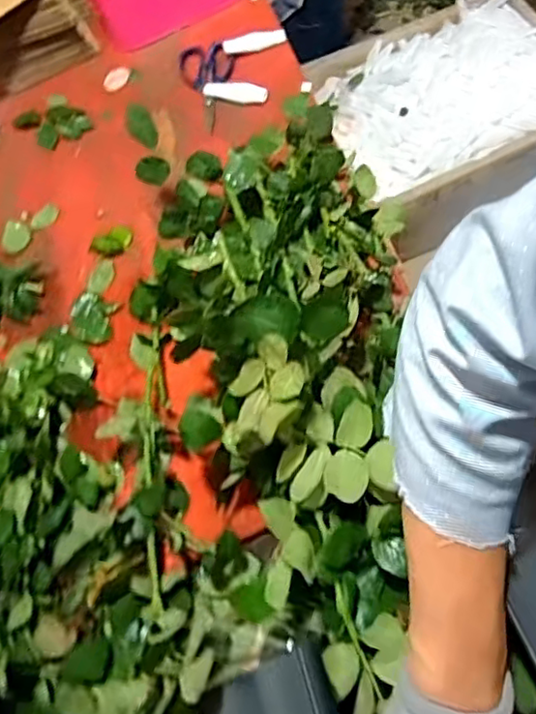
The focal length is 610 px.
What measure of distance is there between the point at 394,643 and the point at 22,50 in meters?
0.88

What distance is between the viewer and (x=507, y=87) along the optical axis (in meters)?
1.26

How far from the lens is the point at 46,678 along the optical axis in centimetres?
61.2

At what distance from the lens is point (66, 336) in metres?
0.76

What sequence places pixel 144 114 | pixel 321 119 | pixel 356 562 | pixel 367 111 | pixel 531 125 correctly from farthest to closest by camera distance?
pixel 367 111
pixel 531 125
pixel 321 119
pixel 144 114
pixel 356 562

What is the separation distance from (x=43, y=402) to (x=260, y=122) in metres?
0.44

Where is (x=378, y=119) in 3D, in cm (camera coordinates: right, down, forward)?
(26.3, -57.1, 135.2)

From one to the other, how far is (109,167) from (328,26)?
842 millimetres

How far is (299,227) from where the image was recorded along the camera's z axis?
69.3 centimetres

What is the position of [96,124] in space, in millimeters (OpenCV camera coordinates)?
(-232, -337, 883)

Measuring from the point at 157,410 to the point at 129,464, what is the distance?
2.58 inches

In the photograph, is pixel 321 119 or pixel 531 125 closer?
pixel 321 119

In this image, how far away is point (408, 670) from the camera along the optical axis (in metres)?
0.39

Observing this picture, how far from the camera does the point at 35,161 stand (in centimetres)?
88.6

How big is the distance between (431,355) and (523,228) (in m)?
0.09

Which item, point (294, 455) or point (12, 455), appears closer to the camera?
point (294, 455)

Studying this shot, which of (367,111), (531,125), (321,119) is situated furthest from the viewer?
(367,111)

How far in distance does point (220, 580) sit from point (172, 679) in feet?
0.30

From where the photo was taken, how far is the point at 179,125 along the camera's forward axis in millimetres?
841

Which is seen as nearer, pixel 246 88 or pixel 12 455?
pixel 12 455

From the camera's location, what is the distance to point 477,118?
126.2cm

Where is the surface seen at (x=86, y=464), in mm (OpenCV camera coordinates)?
(-169, 95, 705)

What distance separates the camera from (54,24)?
86.5 centimetres
